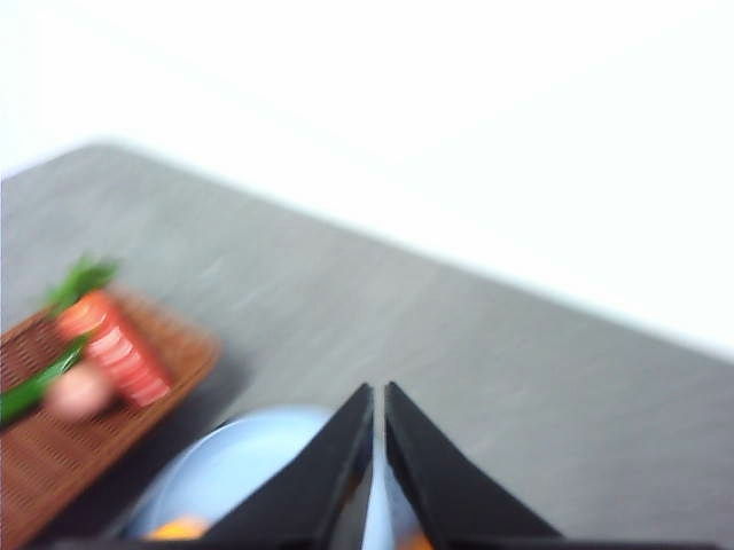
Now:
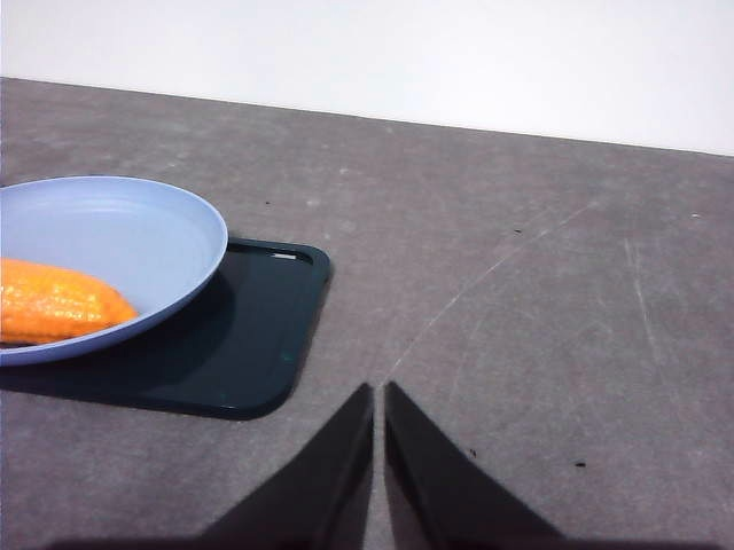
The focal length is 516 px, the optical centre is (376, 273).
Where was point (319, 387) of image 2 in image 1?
out of view
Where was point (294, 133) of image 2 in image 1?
[479, 318]
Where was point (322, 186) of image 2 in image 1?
[492, 419]
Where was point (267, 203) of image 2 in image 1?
hidden
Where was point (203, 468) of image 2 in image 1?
out of view
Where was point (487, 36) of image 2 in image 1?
[709, 266]
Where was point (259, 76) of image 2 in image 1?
[460, 242]
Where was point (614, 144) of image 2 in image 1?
out of view
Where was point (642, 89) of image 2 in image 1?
out of view
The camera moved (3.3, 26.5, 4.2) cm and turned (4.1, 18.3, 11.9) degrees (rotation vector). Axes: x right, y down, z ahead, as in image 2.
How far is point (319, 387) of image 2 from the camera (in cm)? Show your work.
In image 1: out of view, so can't triangulate
Depth ≈ 28.1 cm
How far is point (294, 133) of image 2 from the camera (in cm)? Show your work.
In image 1: (479, 318)
Lens distortion: small
Corrected for the turn = (479, 318) rotated by (-4.1, -18.3, -11.9) degrees = (325, 350)
Parallax in y = 350 − 133 = 217 px
Pixels from centre = 350 − 273 = 77 px
Depth = (focal length × move down − pixels from centre × move ahead) / parallax = (516 × 26.5 − 77 × 4.2) / 217 = (13674 − 323.4) / 217 = 13350.6 / 217 = 61.5 cm
